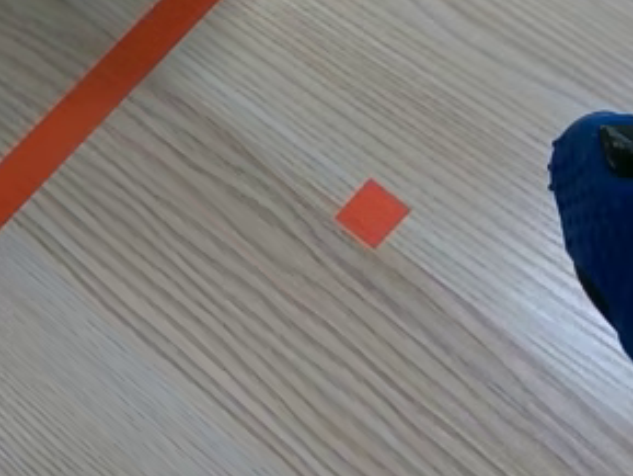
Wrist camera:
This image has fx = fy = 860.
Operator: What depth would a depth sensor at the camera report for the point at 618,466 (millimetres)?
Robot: 290
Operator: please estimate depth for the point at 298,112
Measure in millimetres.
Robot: 332
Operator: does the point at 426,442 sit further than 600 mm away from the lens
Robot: no
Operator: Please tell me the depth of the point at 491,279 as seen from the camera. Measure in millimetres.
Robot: 309
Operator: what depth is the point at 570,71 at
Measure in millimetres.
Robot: 329
